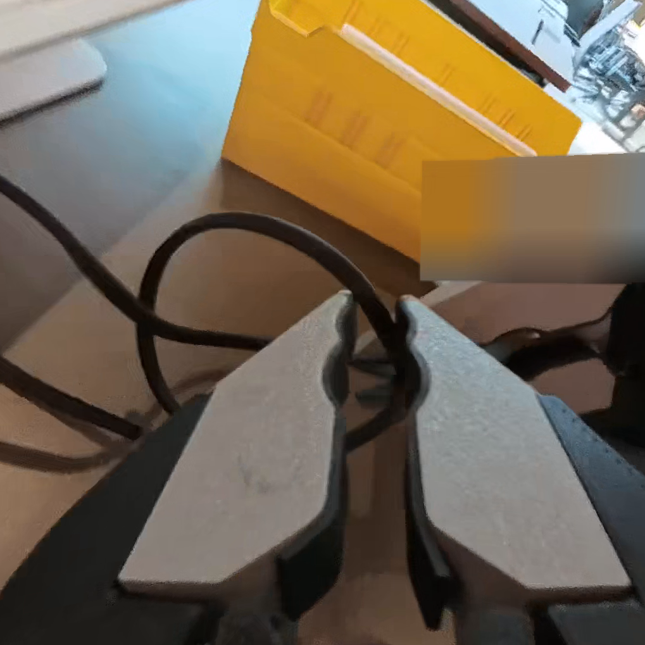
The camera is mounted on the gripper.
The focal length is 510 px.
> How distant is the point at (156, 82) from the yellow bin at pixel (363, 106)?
152 mm.
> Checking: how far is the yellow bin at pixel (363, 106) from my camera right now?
285 mm.
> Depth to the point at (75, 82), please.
308 mm.
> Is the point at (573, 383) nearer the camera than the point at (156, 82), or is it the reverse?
The point at (573, 383).
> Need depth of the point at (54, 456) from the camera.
177 mm.
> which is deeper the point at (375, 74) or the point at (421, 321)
The point at (375, 74).
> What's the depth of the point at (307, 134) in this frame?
304 mm.
